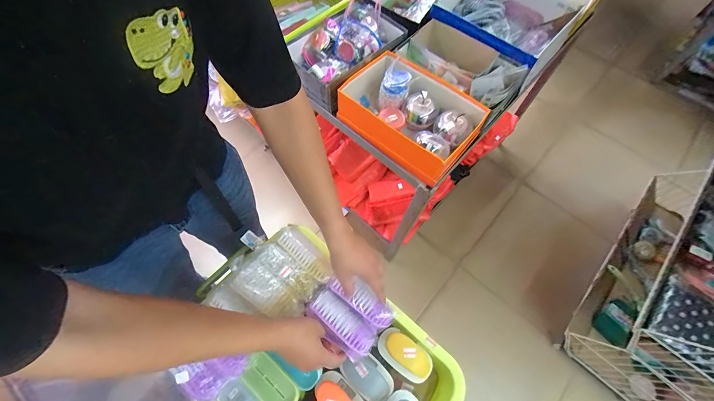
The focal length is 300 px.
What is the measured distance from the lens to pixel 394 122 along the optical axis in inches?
30.35

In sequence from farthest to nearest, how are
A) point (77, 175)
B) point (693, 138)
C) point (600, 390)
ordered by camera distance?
1. point (693, 138)
2. point (600, 390)
3. point (77, 175)

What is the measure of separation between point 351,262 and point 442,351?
25.9 cm

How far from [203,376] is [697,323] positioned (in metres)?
1.281

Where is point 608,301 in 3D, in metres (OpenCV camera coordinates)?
(1.042, 0.420, 1.251)

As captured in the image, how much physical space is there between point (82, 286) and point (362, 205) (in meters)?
1.032

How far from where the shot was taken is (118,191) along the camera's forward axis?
397mm

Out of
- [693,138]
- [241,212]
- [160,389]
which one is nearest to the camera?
[241,212]

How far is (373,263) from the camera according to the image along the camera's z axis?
0.573 meters

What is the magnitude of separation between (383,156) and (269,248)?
14.36 inches

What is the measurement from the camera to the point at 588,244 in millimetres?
1386

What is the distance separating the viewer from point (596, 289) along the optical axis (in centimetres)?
127.6

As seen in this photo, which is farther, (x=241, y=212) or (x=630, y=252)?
(x=630, y=252)

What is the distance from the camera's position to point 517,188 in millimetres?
1607

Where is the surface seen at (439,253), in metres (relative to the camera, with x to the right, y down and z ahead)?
(0.383, 0.246, 1.410)

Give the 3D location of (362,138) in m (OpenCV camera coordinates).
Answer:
(0.014, -0.162, 0.791)

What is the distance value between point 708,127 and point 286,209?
7.137ft

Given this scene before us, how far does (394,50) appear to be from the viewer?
2.730 ft

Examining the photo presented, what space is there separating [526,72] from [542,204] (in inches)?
38.26

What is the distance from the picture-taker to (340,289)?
0.600 metres

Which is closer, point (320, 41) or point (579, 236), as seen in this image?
point (320, 41)

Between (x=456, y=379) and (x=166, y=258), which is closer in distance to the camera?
(x=456, y=379)

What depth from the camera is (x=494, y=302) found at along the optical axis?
139.1 cm
